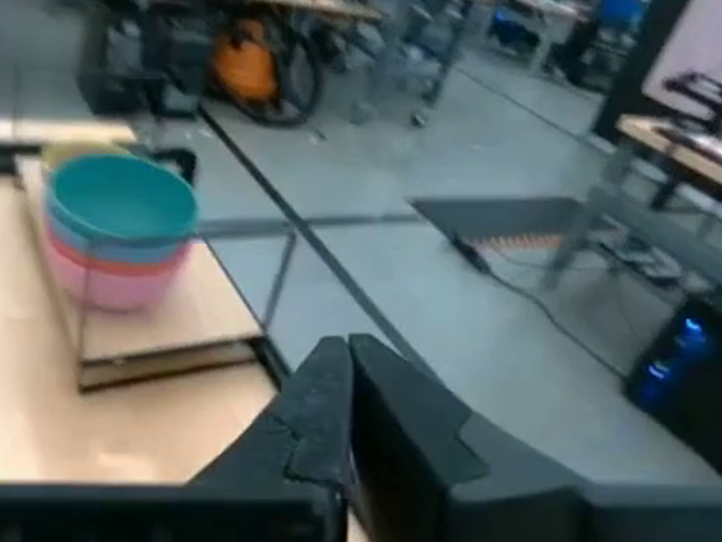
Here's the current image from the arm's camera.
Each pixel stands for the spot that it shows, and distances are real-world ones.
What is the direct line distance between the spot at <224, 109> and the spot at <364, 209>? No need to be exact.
Roughly 1.2 metres.
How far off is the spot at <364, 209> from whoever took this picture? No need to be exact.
Roughly 3.0 metres.
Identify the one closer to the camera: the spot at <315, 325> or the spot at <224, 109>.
The spot at <315, 325>.
